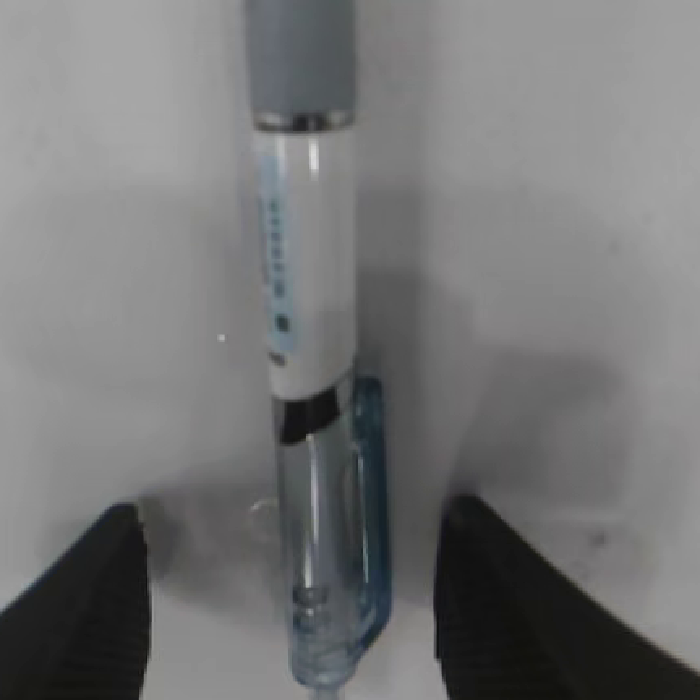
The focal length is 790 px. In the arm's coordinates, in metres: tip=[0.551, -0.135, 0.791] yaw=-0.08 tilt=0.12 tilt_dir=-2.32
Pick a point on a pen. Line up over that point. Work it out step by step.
Pen: at (308, 324)
Going straight down, the gripper lands at: (289, 525)
Gap right in the picture ≈ 0.002 m
Gap up in the picture ≈ 0.037 m
Picture right, in the arm's axes = (cos(yaw), sin(yaw)) = (cos(-0.08), sin(-0.08)) = (0.997, -0.080)
Picture up, in the arm's axes = (-sin(yaw), cos(yaw)) = (0.080, 0.997)
Move = gap right * picture right + gap up * picture up = 0.002 * (0.997, -0.080) + 0.037 * (0.080, 0.997) = (0.005, 0.037) m
New position = tip + move = (0.551, -0.135) + (0.005, 0.037) = (0.556, -0.098) m
Distance to move = sqrt(0.005^2 + 0.037^2) = 0.037 m
Lined up already (within 0.02 m)? 0.037 >= 0.02, so no
